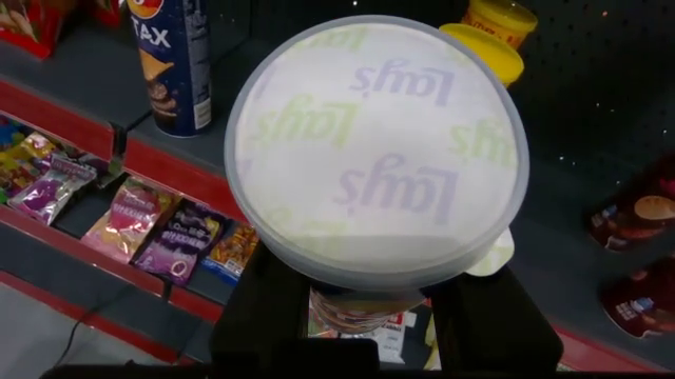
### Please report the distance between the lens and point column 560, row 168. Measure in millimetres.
about 571 mm

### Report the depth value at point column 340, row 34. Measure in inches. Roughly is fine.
about 3 in

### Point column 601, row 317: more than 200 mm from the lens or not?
yes

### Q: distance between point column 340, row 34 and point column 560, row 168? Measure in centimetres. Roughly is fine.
about 61 cm

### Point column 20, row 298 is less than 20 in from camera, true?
no

